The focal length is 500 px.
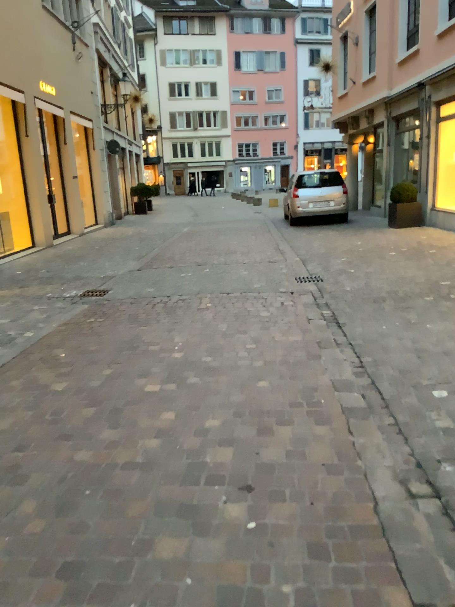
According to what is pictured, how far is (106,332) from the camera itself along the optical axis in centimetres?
466

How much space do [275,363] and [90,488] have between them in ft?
5.88

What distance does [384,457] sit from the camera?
237cm

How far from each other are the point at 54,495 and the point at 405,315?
3.56 metres

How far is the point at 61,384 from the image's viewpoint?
3.48m

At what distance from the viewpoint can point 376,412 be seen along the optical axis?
2828mm

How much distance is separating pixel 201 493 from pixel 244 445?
442 millimetres

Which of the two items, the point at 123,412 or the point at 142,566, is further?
the point at 123,412

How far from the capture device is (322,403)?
2977mm

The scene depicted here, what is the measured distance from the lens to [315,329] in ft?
14.6

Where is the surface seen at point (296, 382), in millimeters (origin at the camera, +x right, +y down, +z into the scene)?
(463, 563, 3312)

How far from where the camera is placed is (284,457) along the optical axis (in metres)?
2.40

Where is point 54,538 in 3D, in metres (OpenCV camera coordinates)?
(-0.66, 0.92, 1.91)

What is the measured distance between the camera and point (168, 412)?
294 cm

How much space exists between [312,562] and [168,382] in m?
1.85

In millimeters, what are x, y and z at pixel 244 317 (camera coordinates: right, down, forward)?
(172, 204, 4883)

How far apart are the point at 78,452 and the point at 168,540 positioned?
0.86m

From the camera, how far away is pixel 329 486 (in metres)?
2.16

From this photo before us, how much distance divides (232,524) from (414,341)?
256 centimetres
